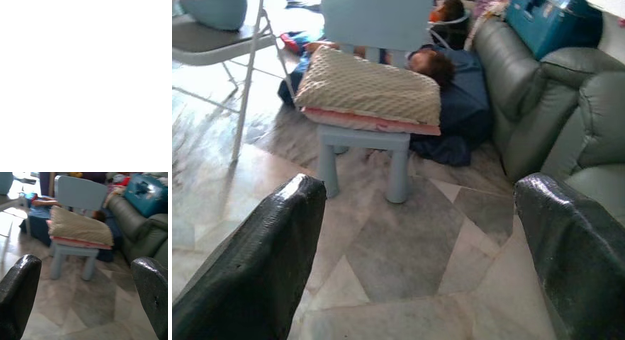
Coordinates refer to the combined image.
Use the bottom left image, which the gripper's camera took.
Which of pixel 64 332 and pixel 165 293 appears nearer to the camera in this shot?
pixel 165 293

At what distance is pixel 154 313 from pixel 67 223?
846 mm

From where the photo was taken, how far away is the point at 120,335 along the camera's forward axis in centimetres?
86.5

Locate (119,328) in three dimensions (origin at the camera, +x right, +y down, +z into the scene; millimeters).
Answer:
(216, 448, 890)

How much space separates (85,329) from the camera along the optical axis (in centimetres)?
83.5

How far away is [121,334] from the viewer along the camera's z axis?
868mm

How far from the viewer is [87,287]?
1.053 meters

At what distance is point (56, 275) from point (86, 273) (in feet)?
0.714

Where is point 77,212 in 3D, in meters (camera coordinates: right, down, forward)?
(-0.047, -0.311, 1.028)

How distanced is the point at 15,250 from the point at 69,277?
1.628ft

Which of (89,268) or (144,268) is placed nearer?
(144,268)

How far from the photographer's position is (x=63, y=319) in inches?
33.00

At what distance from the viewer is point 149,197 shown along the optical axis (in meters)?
1.230

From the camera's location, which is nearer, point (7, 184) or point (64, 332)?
point (64, 332)

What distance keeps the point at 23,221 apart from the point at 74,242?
61.6cm

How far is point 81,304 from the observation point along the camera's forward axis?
0.933m

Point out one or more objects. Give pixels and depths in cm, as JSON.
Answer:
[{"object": "pillow", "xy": [81, 228], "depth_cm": 89.3}]

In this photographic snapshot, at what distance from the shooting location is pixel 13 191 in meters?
1.032
